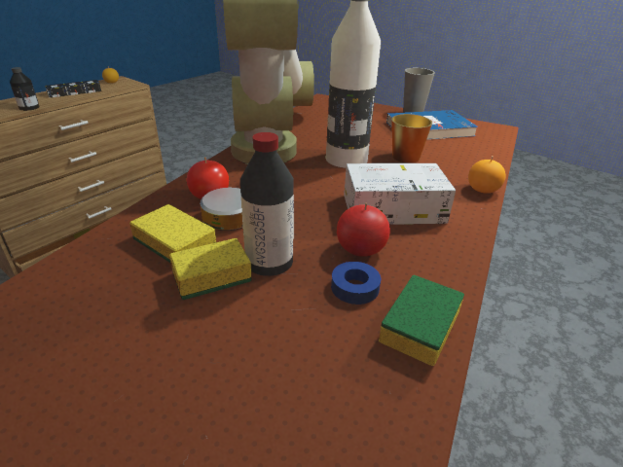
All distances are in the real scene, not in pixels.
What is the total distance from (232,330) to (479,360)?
4.352 feet

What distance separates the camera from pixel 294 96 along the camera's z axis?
3.395 ft

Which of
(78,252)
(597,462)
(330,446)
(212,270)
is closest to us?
(330,446)

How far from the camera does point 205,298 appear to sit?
546mm

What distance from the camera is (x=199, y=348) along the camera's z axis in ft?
1.57

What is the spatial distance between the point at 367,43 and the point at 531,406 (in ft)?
4.22

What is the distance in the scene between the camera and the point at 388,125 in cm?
108.7

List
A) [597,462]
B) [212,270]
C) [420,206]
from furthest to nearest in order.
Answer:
[597,462] → [420,206] → [212,270]

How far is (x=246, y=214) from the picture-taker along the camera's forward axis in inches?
21.38

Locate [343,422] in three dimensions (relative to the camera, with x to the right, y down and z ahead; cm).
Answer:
(3.0, 18.0, 41.0)

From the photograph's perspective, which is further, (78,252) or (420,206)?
(420,206)

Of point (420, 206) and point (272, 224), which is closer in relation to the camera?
point (272, 224)

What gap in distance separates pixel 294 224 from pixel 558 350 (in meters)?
1.41

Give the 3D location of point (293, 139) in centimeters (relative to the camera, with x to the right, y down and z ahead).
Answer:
(-3.7, -19.5, 89.8)

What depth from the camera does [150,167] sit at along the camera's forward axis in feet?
6.87

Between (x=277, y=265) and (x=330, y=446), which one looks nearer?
(x=330, y=446)

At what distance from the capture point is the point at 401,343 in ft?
1.56

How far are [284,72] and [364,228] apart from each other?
17.90 inches

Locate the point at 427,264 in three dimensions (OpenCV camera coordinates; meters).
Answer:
(0.166, 0.044, 0.618)

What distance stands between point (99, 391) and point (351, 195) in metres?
0.44

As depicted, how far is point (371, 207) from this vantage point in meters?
0.61

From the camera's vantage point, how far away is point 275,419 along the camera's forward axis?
41.1 centimetres

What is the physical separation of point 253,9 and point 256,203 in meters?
0.34
